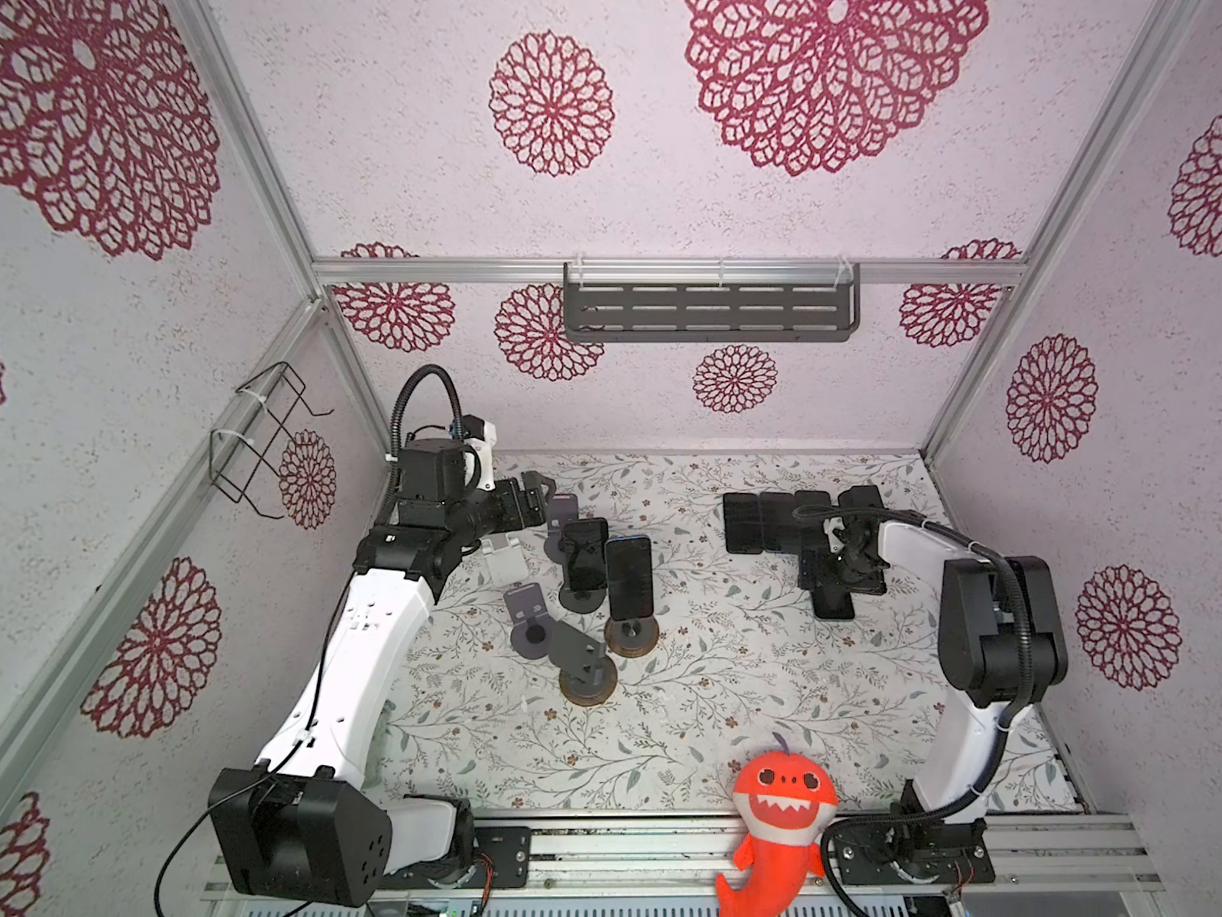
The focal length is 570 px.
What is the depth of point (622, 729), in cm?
86.8
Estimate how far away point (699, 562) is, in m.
1.067
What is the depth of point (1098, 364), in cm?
84.8
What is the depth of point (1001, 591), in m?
0.579
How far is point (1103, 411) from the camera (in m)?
0.833
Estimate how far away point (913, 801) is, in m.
0.670
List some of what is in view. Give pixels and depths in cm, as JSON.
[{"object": "black smartphone", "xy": [743, 531], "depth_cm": 110.2}, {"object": "red shark plush toy", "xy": [783, 794], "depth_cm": 73.1}, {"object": "rear phone on stand", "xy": [586, 542], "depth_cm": 106.9}, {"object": "middle phone on stand", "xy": [632, 577], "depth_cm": 87.8}]
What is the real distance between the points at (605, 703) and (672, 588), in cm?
23.9
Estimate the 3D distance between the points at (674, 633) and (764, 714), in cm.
19.3
